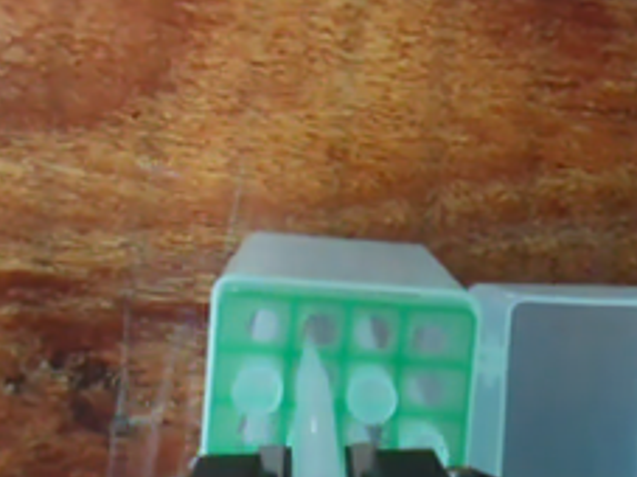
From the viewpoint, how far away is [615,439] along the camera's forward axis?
48.9cm

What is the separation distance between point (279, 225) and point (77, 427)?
0.399 feet

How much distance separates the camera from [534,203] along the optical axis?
1.765 feet

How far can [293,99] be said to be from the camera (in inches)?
20.89

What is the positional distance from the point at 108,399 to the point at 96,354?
0.065ft

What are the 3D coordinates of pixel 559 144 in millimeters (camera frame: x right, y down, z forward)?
(102, -40, 534)

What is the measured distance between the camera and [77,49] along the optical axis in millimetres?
527

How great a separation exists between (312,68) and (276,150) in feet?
0.12

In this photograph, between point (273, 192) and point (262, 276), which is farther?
point (273, 192)

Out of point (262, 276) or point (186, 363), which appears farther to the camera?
point (186, 363)

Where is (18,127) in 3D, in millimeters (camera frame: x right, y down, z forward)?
(-126, -47, 531)

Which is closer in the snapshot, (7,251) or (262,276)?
(262,276)

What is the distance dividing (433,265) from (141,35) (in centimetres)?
15.7

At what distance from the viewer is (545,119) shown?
1.748ft

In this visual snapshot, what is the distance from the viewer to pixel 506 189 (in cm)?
53.7

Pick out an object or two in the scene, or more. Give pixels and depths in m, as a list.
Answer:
- shorter green-topped box [329, 273]: 0.442 m

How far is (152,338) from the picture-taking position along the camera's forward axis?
546 millimetres

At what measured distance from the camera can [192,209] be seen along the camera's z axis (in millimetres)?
537
